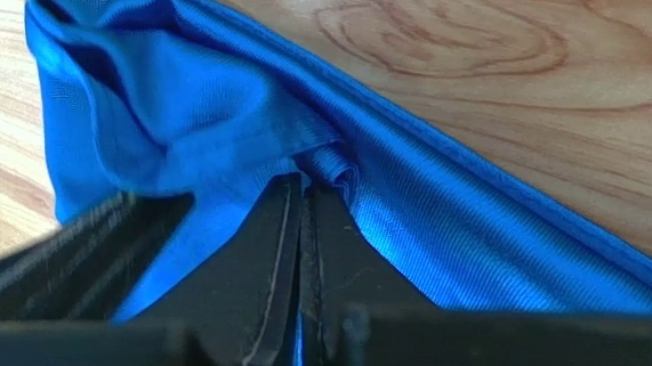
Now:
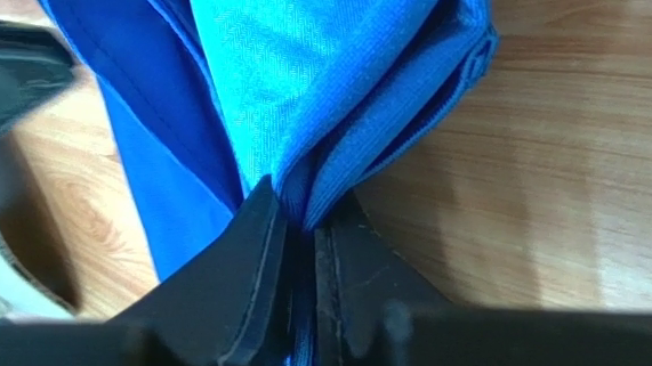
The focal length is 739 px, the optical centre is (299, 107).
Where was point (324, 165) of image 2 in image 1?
moved
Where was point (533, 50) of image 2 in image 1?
out of view
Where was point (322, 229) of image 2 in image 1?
on the gripper
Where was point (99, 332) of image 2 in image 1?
on the gripper
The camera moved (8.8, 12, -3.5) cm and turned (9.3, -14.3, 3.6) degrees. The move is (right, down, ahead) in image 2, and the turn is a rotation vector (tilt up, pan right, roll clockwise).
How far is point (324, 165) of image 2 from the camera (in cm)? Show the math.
Match in image 1: it moved, so can't triangulate
Estimated depth ≈ 12.8 cm
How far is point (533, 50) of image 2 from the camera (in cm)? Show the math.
Match in image 1: out of view, so can't triangulate
Estimated depth ≈ 12.9 cm
